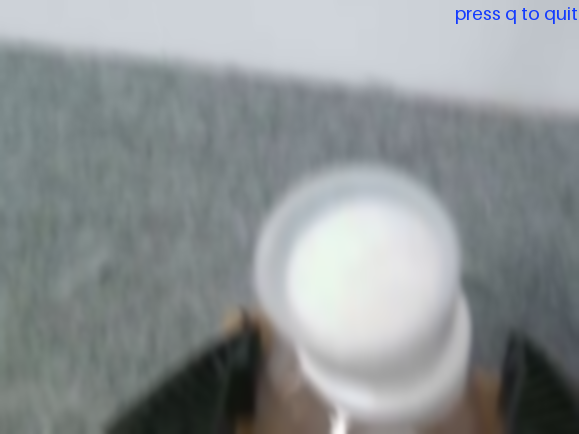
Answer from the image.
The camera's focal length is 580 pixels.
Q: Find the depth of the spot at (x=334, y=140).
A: 12.4 inches
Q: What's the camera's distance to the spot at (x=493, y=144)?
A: 12.6 inches
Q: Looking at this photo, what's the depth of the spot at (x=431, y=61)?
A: 12.2 inches
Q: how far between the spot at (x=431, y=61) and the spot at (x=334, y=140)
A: 2.6 inches
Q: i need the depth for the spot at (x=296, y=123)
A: 12.6 inches
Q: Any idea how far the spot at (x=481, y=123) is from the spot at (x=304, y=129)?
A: 4.0 inches
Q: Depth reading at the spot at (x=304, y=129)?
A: 12.5 inches
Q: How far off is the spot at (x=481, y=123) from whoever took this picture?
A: 12.8 inches
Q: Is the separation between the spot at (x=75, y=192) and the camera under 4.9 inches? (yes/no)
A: no
